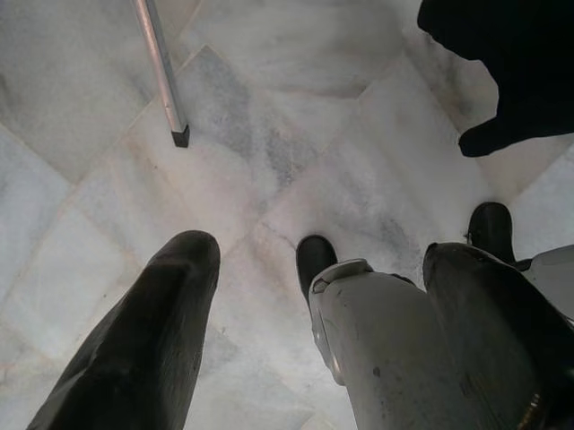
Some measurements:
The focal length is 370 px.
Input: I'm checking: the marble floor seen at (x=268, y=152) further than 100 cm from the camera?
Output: No
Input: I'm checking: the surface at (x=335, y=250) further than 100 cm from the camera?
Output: No
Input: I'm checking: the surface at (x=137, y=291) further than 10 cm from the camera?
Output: No
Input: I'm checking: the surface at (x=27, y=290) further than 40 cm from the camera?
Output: Yes
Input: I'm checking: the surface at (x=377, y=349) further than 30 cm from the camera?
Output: No
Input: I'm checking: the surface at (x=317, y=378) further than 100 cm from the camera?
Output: No
